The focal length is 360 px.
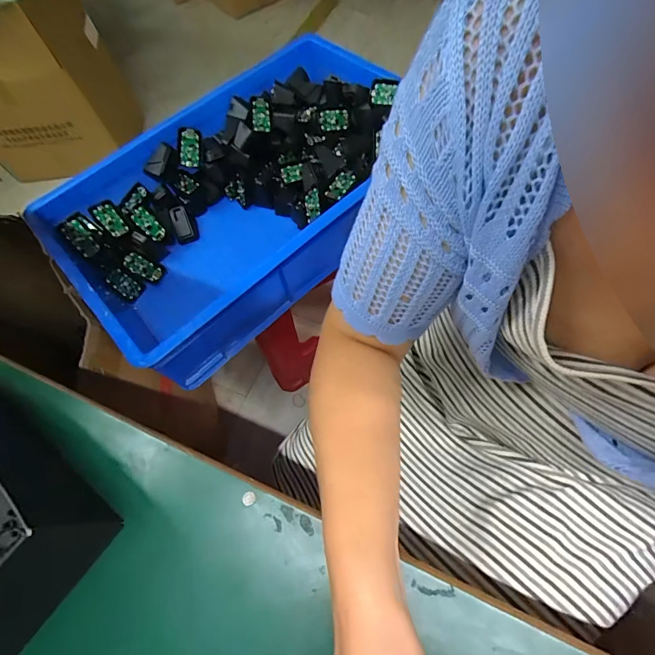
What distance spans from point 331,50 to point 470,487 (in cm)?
81.0

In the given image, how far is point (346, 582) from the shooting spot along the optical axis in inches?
6.99

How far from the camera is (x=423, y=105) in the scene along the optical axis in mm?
175

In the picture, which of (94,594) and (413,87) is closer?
(413,87)

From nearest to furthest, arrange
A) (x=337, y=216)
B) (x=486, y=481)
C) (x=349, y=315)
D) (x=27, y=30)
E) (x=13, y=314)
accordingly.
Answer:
(x=349, y=315)
(x=486, y=481)
(x=337, y=216)
(x=13, y=314)
(x=27, y=30)

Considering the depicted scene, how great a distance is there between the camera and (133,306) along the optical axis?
663 mm

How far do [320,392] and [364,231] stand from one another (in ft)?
0.385

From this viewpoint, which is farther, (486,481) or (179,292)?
(179,292)

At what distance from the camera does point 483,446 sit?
386 mm

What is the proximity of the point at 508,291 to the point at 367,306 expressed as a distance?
9.1cm

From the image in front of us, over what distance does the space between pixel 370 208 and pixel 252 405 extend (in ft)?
2.920

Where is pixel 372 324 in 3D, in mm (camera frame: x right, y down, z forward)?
(33, -2, 263)

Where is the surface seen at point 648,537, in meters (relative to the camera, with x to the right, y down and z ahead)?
(0.271, 0.178, 0.303)

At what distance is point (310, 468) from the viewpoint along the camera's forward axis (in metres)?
0.488

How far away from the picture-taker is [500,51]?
15.1 cm

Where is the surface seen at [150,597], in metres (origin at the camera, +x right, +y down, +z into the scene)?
(-0.120, 0.183, 0.243)

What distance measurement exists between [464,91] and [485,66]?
0.011 metres

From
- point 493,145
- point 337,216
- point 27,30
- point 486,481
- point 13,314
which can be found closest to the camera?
point 493,145

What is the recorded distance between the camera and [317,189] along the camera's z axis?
0.595 metres

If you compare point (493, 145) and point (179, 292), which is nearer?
point (493, 145)

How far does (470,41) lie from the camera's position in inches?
6.12

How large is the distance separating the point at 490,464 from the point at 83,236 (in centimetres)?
68.6

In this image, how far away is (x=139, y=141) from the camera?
62.1cm
